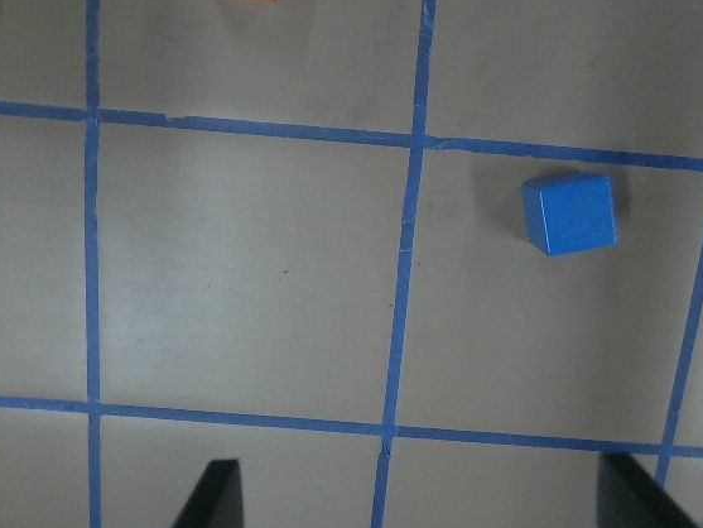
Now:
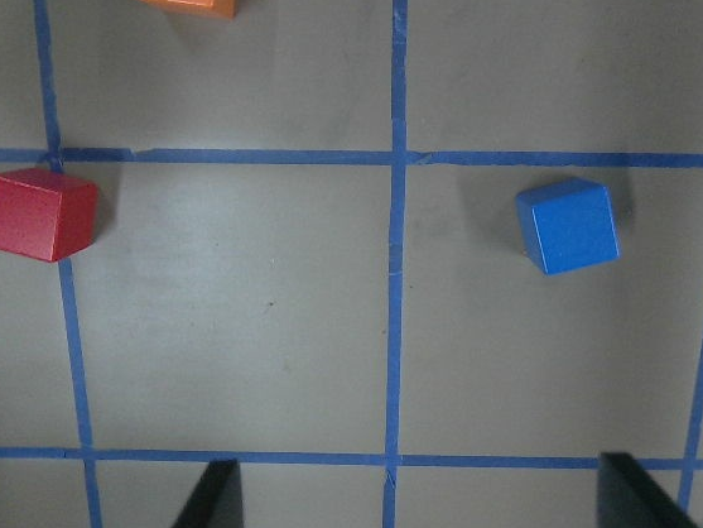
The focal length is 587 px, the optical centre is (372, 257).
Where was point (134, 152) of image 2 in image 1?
[169, 118]
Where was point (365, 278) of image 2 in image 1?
[377, 253]
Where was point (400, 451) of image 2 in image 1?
[397, 422]
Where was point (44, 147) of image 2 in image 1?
[83, 107]
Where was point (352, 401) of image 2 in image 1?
[355, 370]
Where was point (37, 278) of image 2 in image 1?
[62, 232]
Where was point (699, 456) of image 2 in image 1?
[676, 443]
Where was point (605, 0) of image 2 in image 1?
[614, 11]
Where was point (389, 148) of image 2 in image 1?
[409, 131]
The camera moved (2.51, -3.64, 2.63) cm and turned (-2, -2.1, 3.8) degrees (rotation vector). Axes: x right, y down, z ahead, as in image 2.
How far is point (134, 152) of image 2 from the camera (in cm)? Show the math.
Match in image 1: (169, 118)
Lens distortion: small
Without the rotation = (169, 118) rotated by (2, 2.1, -3.8) degrees = (182, 111)
Shift in x = 182 - 134 = 48 px
Pixels from centre = 182 - 372 = -190 px
Depth = (focal length × move right - pixels from centre × move ahead) / shift = (587 × 2.51 - (-190) × 2.63) / 48 = (1473.37 - (-499.7)) / 48 = 1973.07 / 48 = 41.1 cm
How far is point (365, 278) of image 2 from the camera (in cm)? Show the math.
Match in image 1: (377, 253)
Lens distortion: small
Without the rotation = (377, 253) rotated by (2, 2.1, -3.8) degrees = (398, 231)
Shift in y = 231 - 278 = -47 px
Pixels from centre = 231 - 257 = -26 px
Depth = (focal length × move down - pixels from centre × move ahead) / shift = (587 × (-3.64) - (-26) × 2.63) / (-47) = (-2136.68 - (-68.38)) / (-47) = -2068.3 / (-47) = 44.0 cm
